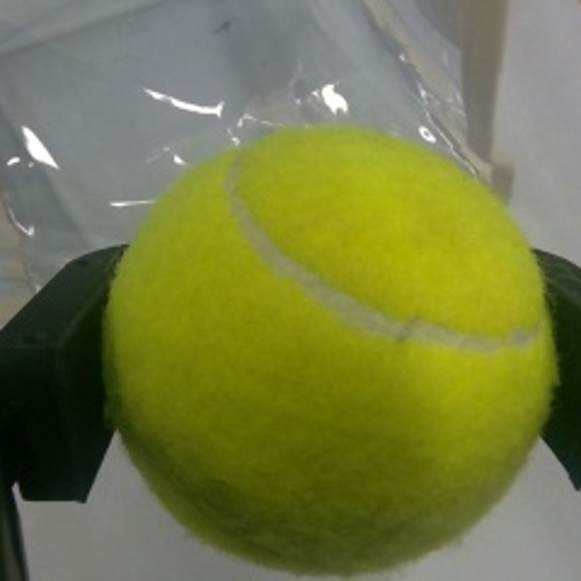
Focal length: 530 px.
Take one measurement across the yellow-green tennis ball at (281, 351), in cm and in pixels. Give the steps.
True size ~ 6.6 cm
Edges: (107, 351), (550, 351)
Size in the image = 550 - 107 = 443 px
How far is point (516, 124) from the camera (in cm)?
28.3
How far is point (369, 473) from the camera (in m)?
0.063
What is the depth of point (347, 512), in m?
0.064
